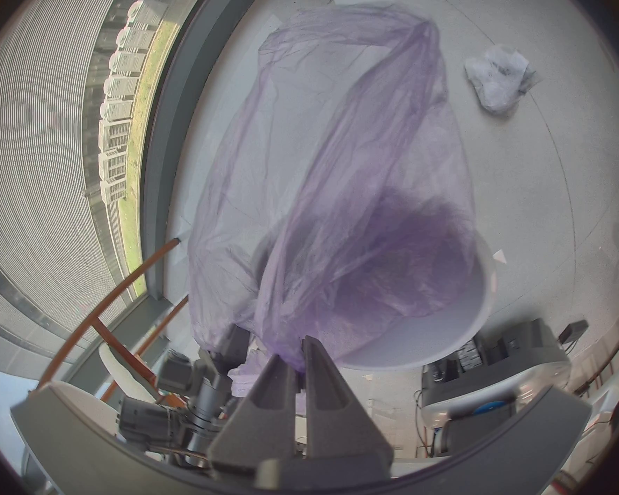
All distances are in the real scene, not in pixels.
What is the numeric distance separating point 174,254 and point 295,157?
0.61m

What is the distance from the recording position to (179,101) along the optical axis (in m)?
0.24

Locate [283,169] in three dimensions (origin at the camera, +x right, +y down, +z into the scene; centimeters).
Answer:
(-4.9, -14.7, 32.3)

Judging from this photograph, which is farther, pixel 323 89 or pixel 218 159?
pixel 218 159

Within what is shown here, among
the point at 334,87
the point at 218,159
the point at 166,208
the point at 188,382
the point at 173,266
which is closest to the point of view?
the point at 188,382

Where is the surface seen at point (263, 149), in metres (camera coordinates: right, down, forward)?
(-0.086, -0.185, 0.310)

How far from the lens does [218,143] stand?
32.4cm

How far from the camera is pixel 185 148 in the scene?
1.133 feet

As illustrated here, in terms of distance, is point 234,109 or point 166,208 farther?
point 166,208

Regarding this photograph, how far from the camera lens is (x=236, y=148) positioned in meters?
0.32

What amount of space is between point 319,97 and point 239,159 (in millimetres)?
194

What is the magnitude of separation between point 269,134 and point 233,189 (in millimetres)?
149

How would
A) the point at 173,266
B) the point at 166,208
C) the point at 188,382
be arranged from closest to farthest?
1. the point at 188,382
2. the point at 166,208
3. the point at 173,266

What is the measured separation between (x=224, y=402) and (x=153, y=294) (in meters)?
1.06

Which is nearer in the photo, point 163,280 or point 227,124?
point 227,124

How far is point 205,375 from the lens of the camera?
13.8 cm

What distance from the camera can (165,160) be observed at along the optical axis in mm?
326

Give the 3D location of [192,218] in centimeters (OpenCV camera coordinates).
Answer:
(-34.2, -8.6, 46.4)

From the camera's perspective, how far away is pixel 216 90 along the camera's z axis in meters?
0.26

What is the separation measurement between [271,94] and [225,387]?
1.364ft

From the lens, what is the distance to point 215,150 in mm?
335

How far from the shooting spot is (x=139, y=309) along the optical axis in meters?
0.75

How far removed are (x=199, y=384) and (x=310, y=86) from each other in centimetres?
42.6
